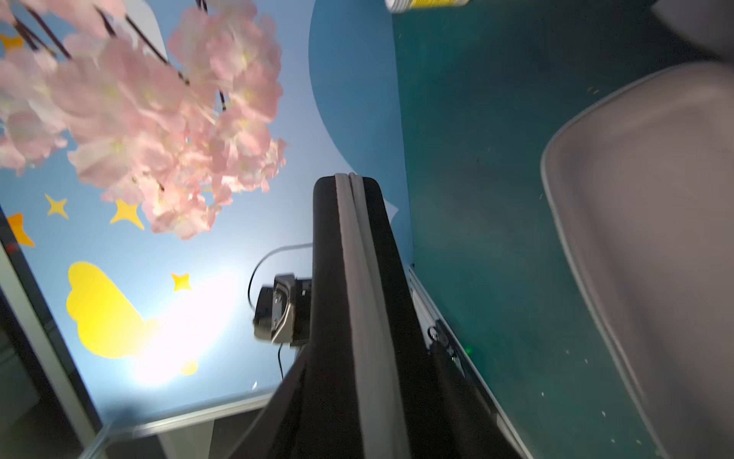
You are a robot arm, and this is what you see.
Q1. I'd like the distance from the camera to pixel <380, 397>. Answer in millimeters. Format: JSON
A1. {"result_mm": 65}

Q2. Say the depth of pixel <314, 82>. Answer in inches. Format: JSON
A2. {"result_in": 23.5}

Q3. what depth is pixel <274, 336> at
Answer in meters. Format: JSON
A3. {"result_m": 0.306}

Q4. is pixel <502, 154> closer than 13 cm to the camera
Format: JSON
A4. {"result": false}

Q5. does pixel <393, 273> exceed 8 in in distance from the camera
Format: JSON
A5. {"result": false}

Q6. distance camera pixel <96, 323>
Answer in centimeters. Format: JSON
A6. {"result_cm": 66.1}

